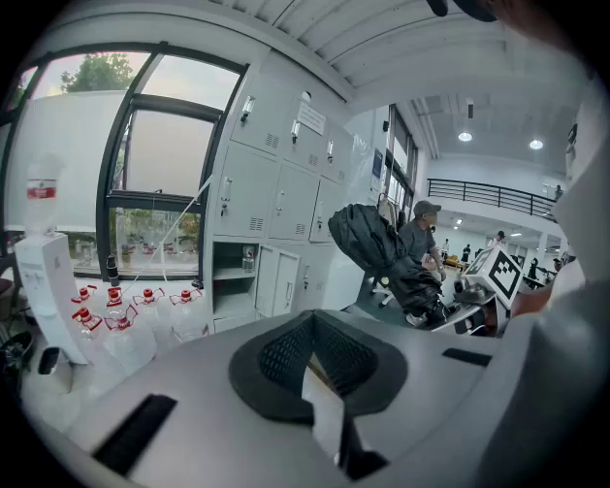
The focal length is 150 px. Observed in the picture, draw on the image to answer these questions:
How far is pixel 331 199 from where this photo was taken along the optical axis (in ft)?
3.52

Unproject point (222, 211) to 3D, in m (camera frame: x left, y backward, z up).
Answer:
(0.399, -0.648, 0.154)

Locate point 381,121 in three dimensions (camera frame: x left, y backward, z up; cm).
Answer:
(-142.8, -205.9, 229.9)

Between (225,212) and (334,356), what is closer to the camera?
(334,356)

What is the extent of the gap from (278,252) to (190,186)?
1.09 meters

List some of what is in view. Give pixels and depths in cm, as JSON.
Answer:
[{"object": "person", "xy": [422, 232], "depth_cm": 132.3}, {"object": "umbrella", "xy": [369, 239], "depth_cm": 20.7}]

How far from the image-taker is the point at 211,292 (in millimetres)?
699

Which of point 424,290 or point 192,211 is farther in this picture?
point 192,211

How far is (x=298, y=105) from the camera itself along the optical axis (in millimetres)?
705

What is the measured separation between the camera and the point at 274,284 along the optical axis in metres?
0.78

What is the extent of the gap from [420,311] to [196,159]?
66.00 inches

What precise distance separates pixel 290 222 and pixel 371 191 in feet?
6.29

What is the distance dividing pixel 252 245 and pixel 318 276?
604 millimetres

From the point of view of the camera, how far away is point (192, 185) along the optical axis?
1078 millimetres

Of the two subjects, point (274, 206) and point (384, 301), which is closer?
point (274, 206)

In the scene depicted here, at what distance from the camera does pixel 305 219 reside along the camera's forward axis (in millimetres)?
970

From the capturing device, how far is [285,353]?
2.77 inches

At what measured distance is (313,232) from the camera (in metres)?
1.04
